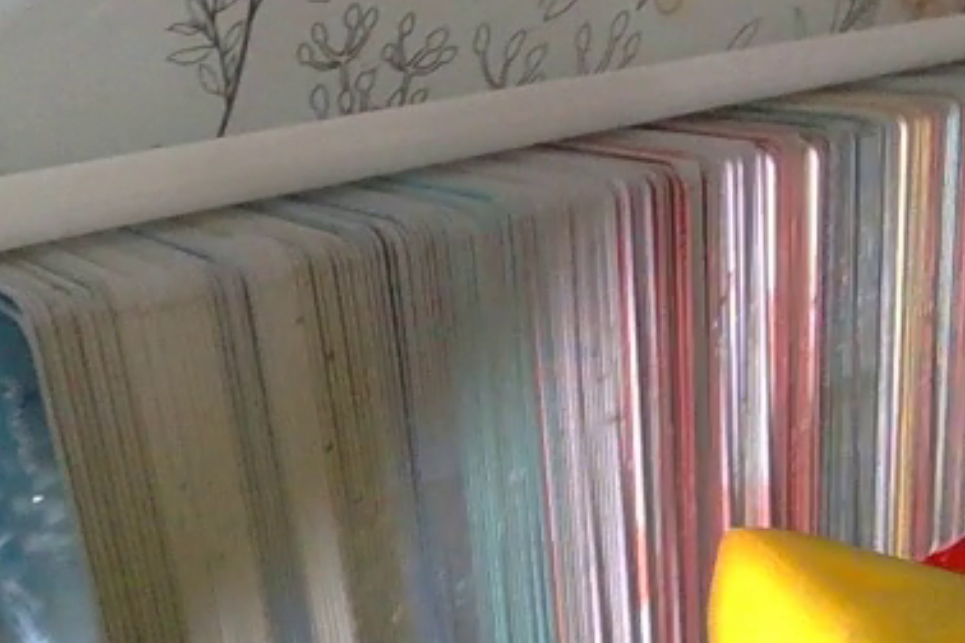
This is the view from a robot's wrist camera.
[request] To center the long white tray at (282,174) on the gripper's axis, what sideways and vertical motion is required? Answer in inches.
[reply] Shift 0.3 inches left and 0.9 inches up.
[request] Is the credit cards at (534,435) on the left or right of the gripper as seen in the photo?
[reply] The answer is right.
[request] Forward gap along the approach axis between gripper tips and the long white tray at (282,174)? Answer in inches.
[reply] 1.7 inches or so.
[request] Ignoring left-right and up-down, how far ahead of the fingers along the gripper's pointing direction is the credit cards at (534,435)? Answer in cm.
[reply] Roughly 3.3 centimeters.
